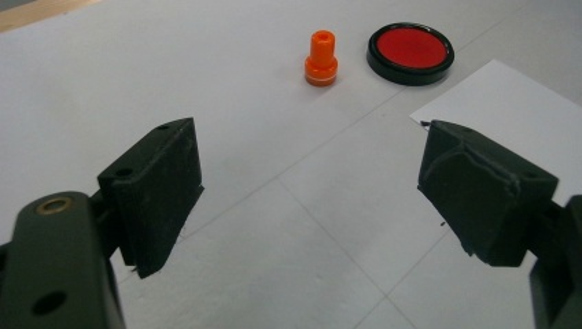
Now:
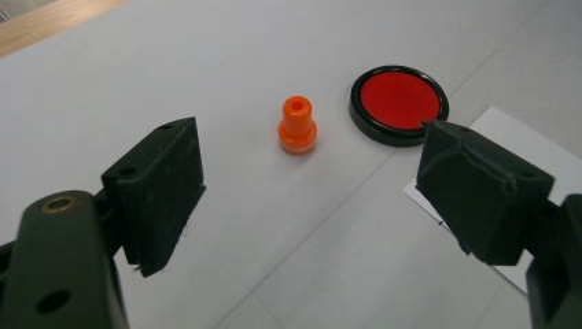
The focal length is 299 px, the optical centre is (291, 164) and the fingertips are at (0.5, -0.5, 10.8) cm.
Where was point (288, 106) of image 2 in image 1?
[315, 38]
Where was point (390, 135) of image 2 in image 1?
[401, 72]
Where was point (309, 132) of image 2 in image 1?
[332, 65]
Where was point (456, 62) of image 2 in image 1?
[465, 26]
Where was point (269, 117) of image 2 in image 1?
[297, 59]
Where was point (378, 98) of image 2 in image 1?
[392, 46]
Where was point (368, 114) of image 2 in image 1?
[383, 57]
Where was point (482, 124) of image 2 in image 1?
[485, 72]
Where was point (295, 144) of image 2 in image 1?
[319, 74]
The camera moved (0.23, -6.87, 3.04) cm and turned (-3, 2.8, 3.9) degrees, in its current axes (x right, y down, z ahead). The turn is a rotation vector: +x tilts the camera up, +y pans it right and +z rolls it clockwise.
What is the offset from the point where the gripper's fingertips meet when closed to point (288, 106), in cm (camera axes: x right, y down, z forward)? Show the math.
Match in image 1: (315, 38)
Lens distortion: small
Without the rotation = (315, 38) rotated by (3, -2.8, -3.9) degrees = (291, 19)
Disparity in y = 19 - 106 = -87 px
Pixels from centre = 19 - 164 = -145 px
Depth = (focal length * move down - pixels from centre * move ahead) / disparity = (299 * (-6.87) - (-145) * 3.04) / (-87) = (-2054.13 - (-440.8)) / (-87) = -1613.33 / (-87) = 18.5 cm
Right of the camera = (x - centre x) * depth / focal length = (288 - 291) * 18.5 / 299 = -0.2 cm
Down from the camera = (y - centre y) * depth / focal length = (106 - 164) * 18.5 / 299 = -3.6 cm
Offset = (right, down, depth) - fingertips = (-0.2, -3.6, 18.5) - (0.5, -0.5, 10.8) = (-0.7, -3.1, 7.7) cm
Between the fingers? no
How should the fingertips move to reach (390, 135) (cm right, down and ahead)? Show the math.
Match in image 1: (401, 72)
Lens distortion: small
Without the rotation = (401, 72) rotated by (3, -2.8, -3.9) degrees = (380, 49)
Disparity in y = 49 - 135 = -86 px
Pixels from centre = 49 - 164 = -115 px
Depth = (focal length * move down - pixels from centre * move ahead) / disparity = (299 * (-6.87) - (-115) * 3.04) / (-86) = (-2054.13 - (-349.6)) / (-86) = -1704.53 / (-86) = 19.8 cm
Right of the camera = (x - centre x) * depth / focal length = (390 - 291) * 19.8 / 299 = 6.6 cm
Down from the camera = (y - centre y) * depth / focal length = (135 - 164) * 19.8 / 299 = -1.9 cm
Offset = (right, down, depth) - fingertips = (6.6, -1.9, 19.8) - (0.5, -0.5, 10.8) = (6.1, -1.4, 9.0) cm
Between the fingers? no
